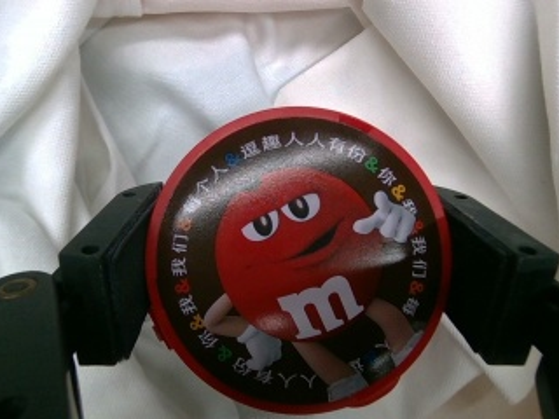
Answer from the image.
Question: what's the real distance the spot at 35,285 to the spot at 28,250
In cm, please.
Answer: 5.9 cm

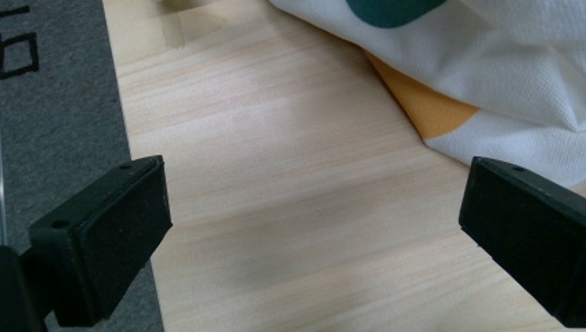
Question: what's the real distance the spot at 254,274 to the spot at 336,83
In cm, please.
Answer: 9.7 cm

